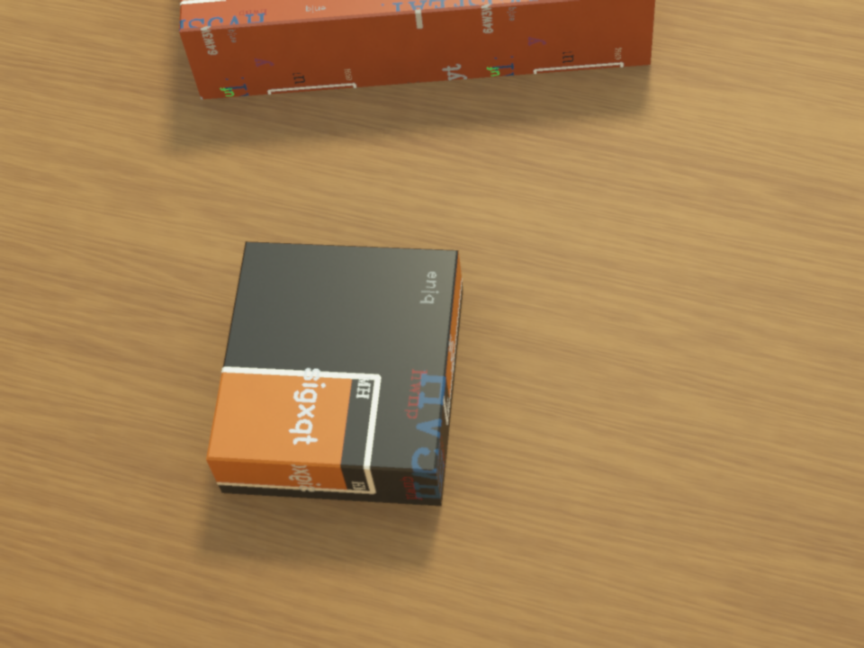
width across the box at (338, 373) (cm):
7
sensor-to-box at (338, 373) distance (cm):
50
